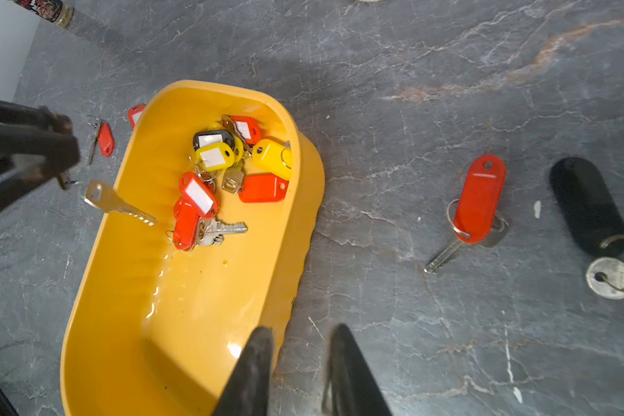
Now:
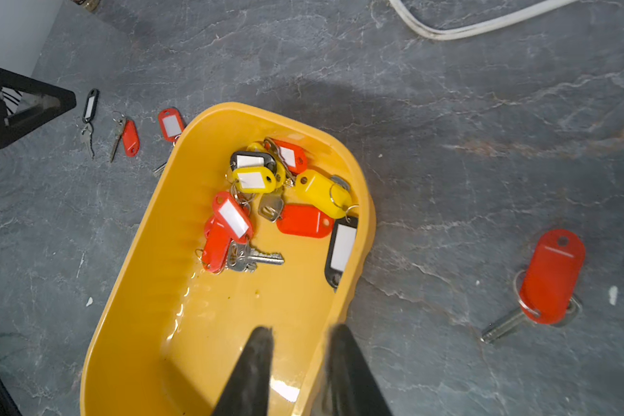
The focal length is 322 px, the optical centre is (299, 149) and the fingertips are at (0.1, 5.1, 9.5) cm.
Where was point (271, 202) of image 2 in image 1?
[232, 176]
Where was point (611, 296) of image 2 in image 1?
[536, 210]
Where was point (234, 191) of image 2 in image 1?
[198, 170]
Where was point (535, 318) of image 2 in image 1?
[467, 239]
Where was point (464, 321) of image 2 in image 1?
[410, 257]
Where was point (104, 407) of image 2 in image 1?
[85, 391]
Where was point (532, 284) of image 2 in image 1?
[463, 210]
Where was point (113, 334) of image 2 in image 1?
[88, 321]
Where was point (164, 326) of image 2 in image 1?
[143, 307]
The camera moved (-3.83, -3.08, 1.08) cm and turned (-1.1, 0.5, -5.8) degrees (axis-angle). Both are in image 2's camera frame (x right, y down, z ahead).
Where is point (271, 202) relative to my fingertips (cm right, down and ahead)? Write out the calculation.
Same point in image 1: (232, 176)
Lens distortion: small
Corrected for the turn = (232, 176) rotated by (1.1, -0.5, 5.8) degrees = (227, 163)
Disparity in x = 227 − 271 = -44 px
Pixels from centre = 227 − 299 = -72 px
Depth = (focal length × move right − pixels from centre × move ahead) / disparity = (322 × (-3.83) − (-72) × 1.08) / (-44) = (-1233.26 − (-77.76)) / (-44) = -1155.5 / (-44) = 26.3 cm
Right of the camera ≈ -2.3 cm
Down from the camera ≈ 4.0 cm
Offset = (right, down, depth) − fingertips = (-2.3, 4.0, 26.3) − (0.1, 5.1, 9.5) = (-2.4, -1.1, 16.8) cm
If I closed now, would that point be between the fingertips? no
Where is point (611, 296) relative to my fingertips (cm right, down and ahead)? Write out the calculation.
Same point in image 1: (536, 210)
Lens distortion: small
Corrected for the turn = (536, 210) rotated by (1.1, -0.5, 5.8) degrees = (524, 226)
Disparity in x = 524 − 611 = -87 px
Pixels from centre = 524 − 299 = 225 px
Depth = (focal length × move right − pixels from centre × move ahead) / disparity = (322 × (-3.83) − 225 × 1.08) / (-87) = (-1233.26 − 243) / (-87) = -1476.26 / (-87) = 17.0 cm
Right of the camera ≈ 16.5 cm
Down from the camera ≈ 7.2 cm
Offset = (right, down, depth) − fingertips = (16.5, 7.2, 17.0) − (0.1, 5.1, 9.5) = (16.4, 2.1, 7.5) cm
If I closed now, would that point be between the fingertips? no
